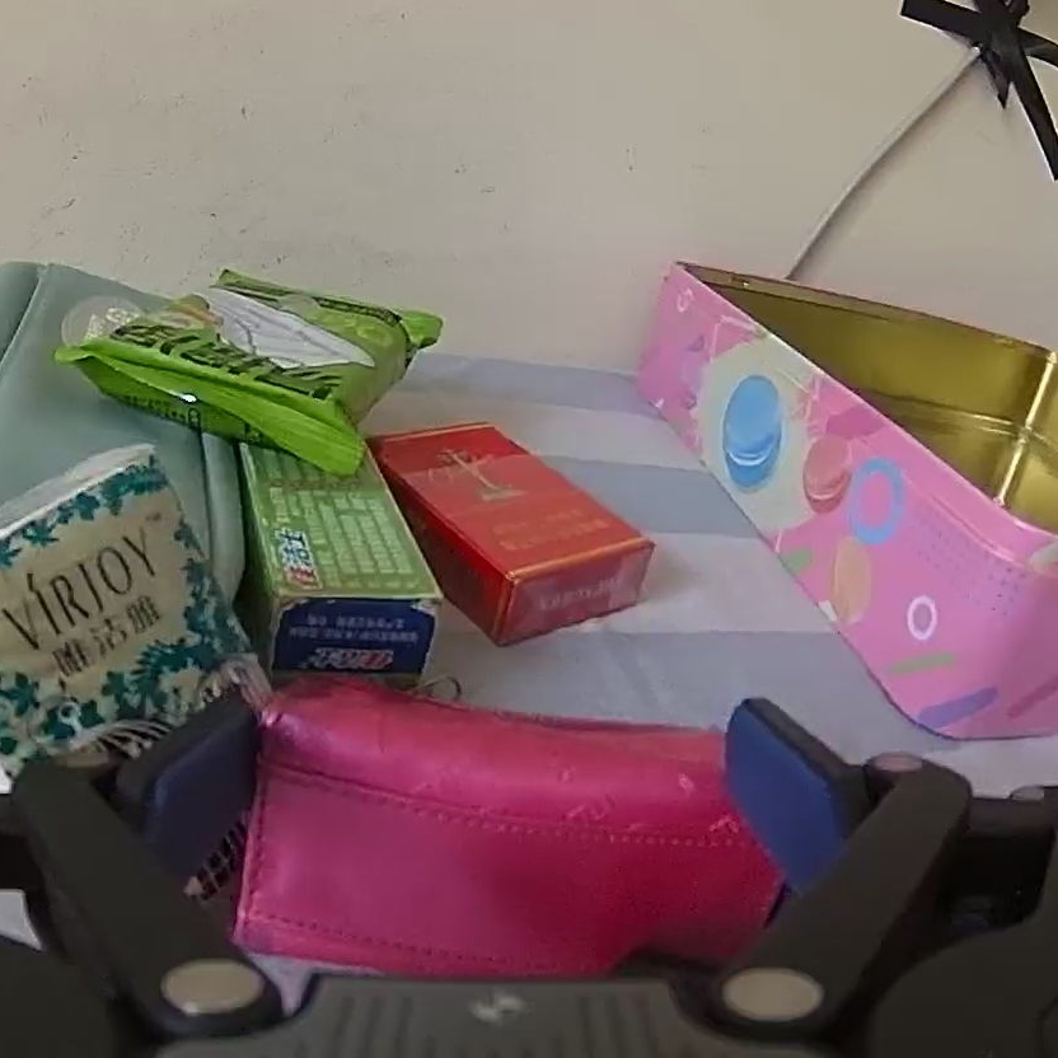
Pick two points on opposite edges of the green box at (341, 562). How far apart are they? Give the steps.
Physical size ≈ 4.3 cm
Edge pixels: (248, 562), (425, 562)
Size in the image = 425 - 248 = 177 px
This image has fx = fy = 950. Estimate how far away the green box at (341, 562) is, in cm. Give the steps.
Distance = focal length × physical size / size in the image = 950 × 4.3 / 177 = 23.1 cm
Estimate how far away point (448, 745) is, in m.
0.142
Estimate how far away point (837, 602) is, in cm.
31.0
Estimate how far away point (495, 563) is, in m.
0.260
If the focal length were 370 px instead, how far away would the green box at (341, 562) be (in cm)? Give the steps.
Distance = focal length × physical size / size in the image = 370 × 4.3 / 177 = 9.0 cm
